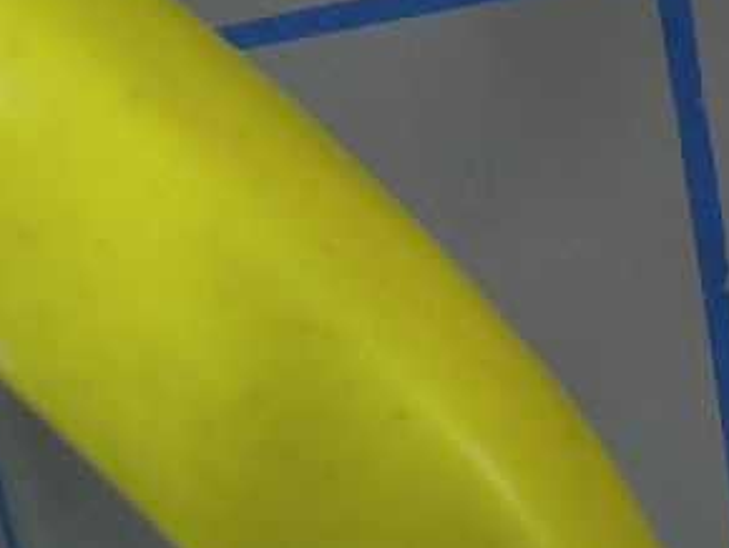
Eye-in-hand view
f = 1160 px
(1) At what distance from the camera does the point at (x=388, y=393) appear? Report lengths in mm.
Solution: 96 mm.
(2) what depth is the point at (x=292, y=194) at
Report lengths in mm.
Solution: 99 mm.
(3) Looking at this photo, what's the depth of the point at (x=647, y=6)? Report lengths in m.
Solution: 0.341 m.
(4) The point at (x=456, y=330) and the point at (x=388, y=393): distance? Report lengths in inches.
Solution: 0.4 in.
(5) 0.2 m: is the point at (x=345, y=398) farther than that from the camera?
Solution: No.
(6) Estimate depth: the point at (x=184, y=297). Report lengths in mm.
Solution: 95 mm.
